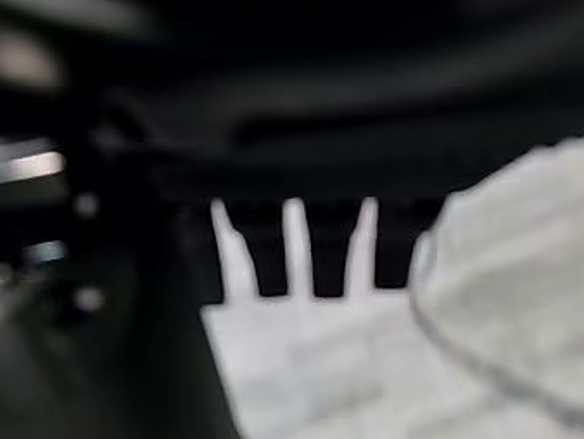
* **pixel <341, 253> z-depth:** 5.2 in
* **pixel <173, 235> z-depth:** 3.1 in
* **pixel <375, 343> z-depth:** 23.5 in
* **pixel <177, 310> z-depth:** 2.9 in
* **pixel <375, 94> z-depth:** 2.2 in
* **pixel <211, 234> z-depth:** 5.2 in
